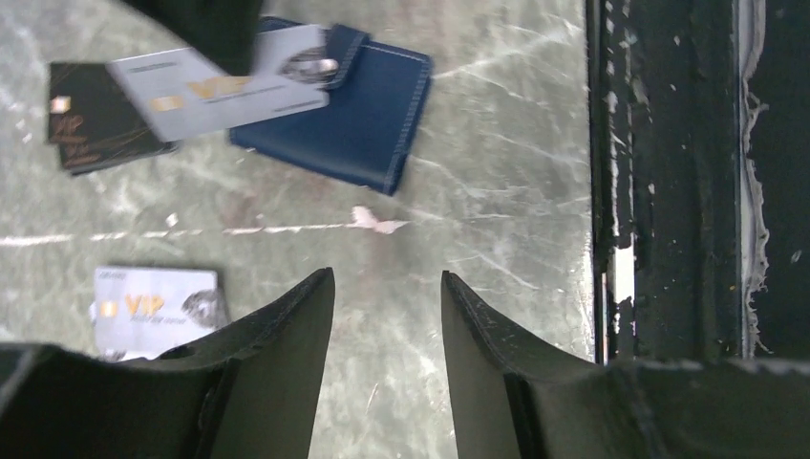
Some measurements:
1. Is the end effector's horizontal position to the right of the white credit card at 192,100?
yes
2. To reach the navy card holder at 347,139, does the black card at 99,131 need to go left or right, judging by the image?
right
